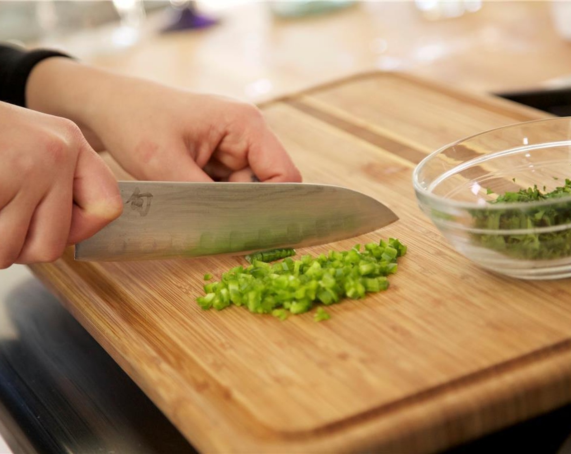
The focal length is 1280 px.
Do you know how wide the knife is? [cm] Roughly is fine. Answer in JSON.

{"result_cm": 4}

